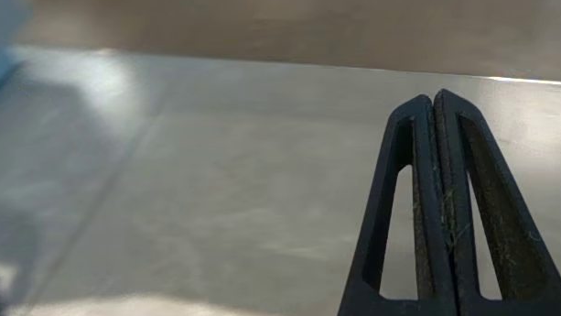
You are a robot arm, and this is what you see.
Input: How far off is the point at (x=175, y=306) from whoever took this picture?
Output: 90.1 cm
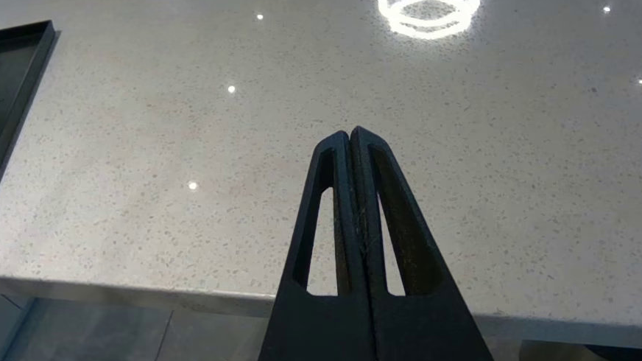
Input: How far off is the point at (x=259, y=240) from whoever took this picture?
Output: 37.3 cm
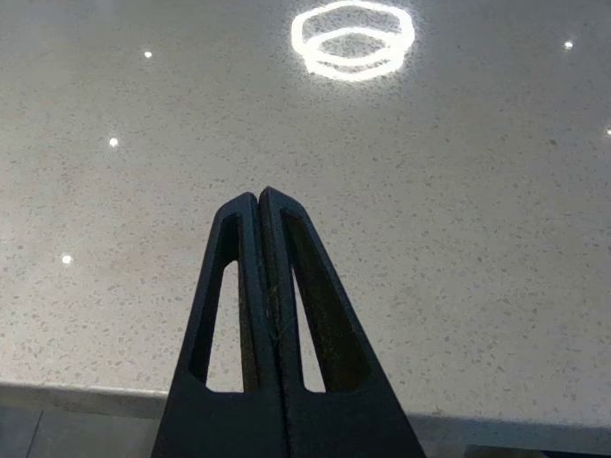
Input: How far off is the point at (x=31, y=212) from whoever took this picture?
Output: 42.7 cm
